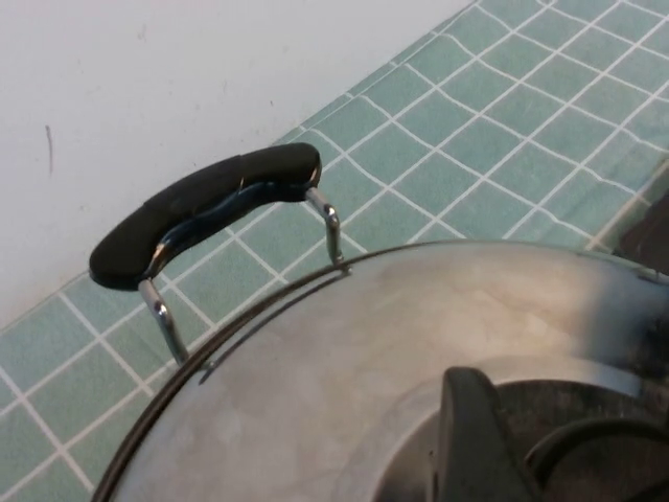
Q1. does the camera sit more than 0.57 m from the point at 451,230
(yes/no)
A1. no

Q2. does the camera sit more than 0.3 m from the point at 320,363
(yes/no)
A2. no

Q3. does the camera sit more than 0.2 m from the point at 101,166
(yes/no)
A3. yes

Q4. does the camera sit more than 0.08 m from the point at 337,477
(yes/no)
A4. yes

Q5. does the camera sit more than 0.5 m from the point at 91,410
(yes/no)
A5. no

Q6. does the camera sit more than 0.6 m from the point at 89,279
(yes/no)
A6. no

